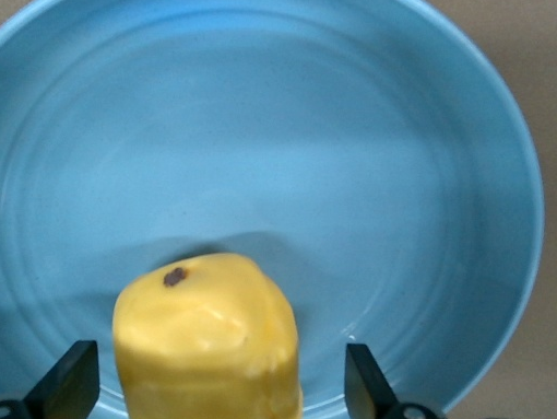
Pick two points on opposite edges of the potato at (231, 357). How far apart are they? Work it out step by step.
Real size ≈ 5.5 cm
Edges: (117, 366), (298, 352)
Size in the image = √((298 − 117)² + (366 − 352)²) = 182 px
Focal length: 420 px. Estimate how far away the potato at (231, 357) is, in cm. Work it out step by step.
Depth = focal length × real size / size in the image = 420 × 5.5 / 182 = 12.7 cm
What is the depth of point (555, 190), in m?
0.153
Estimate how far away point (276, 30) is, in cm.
12.0
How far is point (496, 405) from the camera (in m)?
0.193
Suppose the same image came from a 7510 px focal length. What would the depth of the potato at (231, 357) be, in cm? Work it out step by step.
Depth = focal length × real size / size in the image = 7510 × 5.5 / 182 = 227.0 cm
